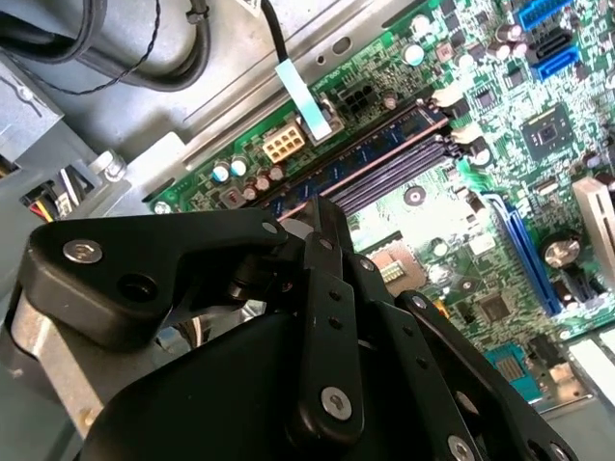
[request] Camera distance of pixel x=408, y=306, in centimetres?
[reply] 11.3 cm
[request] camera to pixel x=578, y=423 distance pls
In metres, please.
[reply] 0.232 m
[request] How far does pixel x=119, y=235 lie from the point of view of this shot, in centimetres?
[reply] 7.7 cm
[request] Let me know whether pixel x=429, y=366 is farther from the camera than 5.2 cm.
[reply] yes
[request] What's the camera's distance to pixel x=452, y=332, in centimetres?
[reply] 11.0 cm
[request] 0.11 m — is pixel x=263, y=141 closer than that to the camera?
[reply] no
